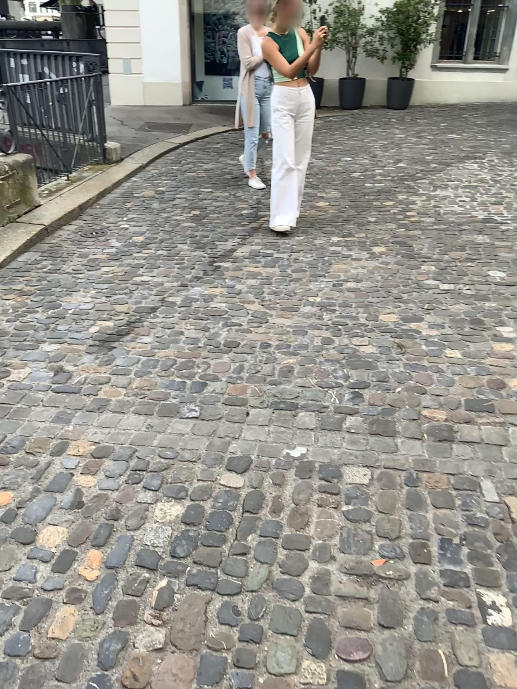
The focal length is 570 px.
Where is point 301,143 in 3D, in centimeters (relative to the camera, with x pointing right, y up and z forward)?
(36, 158, 466)

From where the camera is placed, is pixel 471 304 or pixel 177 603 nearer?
pixel 177 603

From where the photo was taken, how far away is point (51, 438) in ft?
7.89

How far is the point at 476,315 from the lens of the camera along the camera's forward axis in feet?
10.8

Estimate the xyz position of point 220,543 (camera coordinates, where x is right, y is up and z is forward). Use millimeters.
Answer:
(-120, -681, 1886)

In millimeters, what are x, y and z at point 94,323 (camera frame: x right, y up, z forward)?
(-964, 83, 3385)

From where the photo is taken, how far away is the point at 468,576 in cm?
174

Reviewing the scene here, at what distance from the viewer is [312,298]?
3.59 metres

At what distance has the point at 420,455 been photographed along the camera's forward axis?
228 centimetres

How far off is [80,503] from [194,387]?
834mm

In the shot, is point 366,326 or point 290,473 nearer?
point 290,473

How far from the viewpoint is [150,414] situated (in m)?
2.55

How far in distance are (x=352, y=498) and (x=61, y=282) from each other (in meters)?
2.73

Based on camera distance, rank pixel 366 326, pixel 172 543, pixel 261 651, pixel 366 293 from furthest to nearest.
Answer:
pixel 366 293
pixel 366 326
pixel 172 543
pixel 261 651

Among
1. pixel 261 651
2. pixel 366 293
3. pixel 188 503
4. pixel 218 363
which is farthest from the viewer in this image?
pixel 366 293

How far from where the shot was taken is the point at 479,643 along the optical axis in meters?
1.55

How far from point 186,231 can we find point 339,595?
12.0 feet

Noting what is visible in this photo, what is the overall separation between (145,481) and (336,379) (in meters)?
1.06

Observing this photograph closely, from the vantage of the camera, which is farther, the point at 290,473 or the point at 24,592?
the point at 290,473

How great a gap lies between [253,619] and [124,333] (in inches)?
77.3

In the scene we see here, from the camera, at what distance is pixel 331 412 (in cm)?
255

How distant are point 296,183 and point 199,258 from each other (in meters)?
1.10

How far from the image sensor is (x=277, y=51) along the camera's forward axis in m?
4.56
